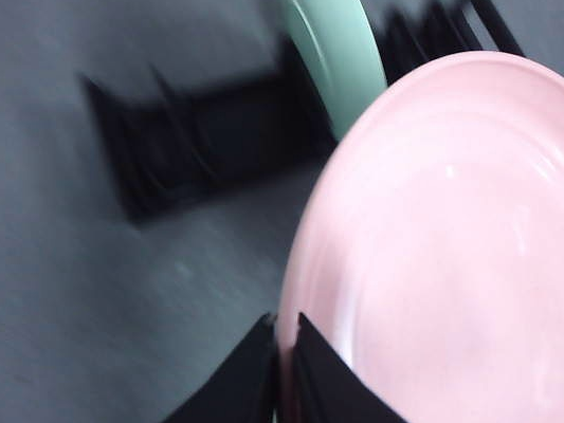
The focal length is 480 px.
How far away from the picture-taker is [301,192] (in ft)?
1.576

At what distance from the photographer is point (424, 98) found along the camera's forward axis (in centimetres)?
19.1

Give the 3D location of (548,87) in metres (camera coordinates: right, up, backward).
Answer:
(0.112, 0.052, -0.202)

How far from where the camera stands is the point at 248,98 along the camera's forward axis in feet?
1.639

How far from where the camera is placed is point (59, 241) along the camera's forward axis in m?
0.437

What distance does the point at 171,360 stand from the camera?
416 millimetres

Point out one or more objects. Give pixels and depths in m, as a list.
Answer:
- pink plate (468, 276): 0.202 m

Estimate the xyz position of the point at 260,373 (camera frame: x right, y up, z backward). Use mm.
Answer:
(-4, -31, -92)

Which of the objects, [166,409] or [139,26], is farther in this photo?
[139,26]

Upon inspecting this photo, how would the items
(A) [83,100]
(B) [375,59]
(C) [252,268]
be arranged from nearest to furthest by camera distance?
(B) [375,59], (C) [252,268], (A) [83,100]

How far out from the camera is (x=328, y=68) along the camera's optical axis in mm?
341

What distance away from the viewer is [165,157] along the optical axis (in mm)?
465

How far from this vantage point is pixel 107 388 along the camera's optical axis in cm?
40.2

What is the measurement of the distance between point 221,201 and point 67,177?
5.76 inches

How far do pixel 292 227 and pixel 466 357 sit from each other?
27.6 centimetres

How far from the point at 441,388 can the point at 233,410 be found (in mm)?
139

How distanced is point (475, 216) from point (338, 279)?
0.249 feet
